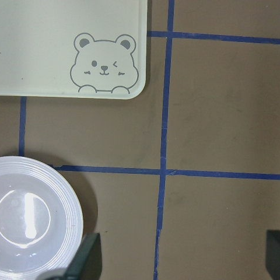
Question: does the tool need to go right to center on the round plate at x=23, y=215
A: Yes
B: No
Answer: B

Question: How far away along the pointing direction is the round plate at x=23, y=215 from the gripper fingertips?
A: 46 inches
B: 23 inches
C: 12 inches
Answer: C

